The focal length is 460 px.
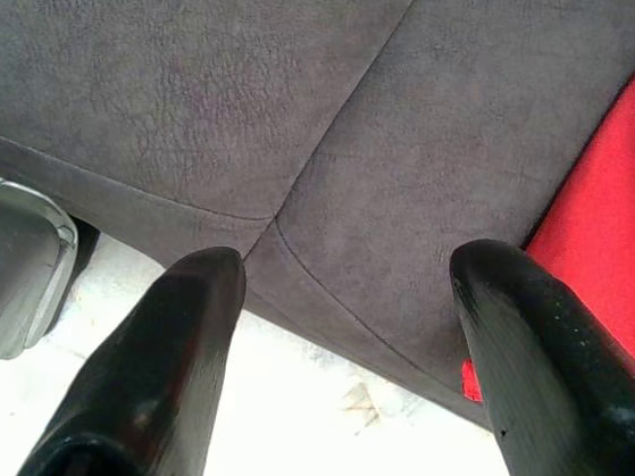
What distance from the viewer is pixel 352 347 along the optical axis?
0.322m

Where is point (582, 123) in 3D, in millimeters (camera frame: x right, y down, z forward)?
(153, -67, 264)

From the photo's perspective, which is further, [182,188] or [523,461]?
[182,188]

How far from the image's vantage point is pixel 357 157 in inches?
9.80

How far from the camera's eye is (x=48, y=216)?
28.9 centimetres

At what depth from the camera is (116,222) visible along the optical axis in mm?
255

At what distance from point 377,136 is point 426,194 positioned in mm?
43

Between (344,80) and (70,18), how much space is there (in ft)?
0.421

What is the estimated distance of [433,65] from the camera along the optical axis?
9.59 inches

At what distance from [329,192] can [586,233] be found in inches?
5.45

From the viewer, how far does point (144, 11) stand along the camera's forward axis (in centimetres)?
18.8

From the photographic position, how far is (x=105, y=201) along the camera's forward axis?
0.244m

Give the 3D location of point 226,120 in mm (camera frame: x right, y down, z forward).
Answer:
(-45, -58, 220)

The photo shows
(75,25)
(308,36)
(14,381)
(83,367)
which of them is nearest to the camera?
(83,367)

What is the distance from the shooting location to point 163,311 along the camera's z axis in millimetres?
69

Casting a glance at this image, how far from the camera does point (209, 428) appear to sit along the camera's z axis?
0.258 ft

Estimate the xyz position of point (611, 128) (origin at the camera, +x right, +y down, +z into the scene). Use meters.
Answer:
(0.166, -0.062, 0.258)

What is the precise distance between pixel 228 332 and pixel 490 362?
4.9cm

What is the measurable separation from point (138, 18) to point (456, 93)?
0.164 meters

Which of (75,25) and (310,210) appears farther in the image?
(310,210)

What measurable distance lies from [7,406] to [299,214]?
0.554 m

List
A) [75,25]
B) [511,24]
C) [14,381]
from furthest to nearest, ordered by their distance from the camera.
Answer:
[14,381] → [511,24] → [75,25]
